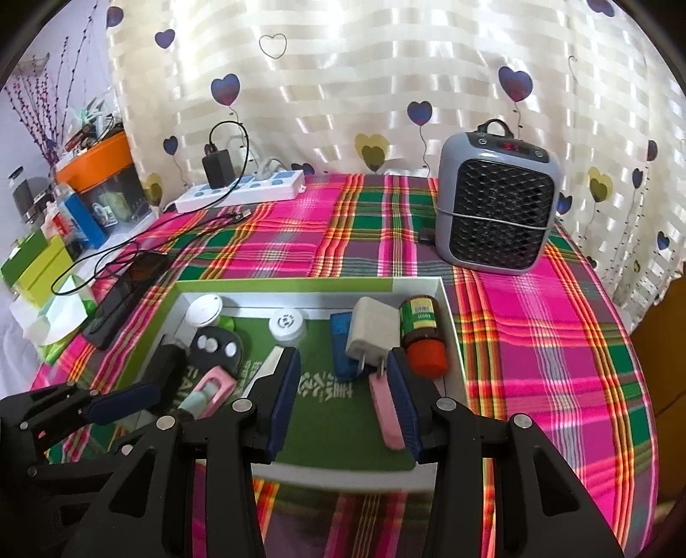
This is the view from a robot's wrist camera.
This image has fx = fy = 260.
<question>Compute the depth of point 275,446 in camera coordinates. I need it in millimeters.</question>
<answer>68 mm from the camera.</answer>
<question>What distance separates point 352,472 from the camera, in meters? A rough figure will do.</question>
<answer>0.13 m or so.</answer>
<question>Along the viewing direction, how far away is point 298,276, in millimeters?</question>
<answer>Approximately 262 mm.</answer>
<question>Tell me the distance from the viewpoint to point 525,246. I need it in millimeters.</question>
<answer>Looks like 197 mm.</answer>
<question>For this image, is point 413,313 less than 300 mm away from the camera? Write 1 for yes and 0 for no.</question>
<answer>1</answer>
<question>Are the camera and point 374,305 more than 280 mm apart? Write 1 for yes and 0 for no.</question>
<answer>0</answer>
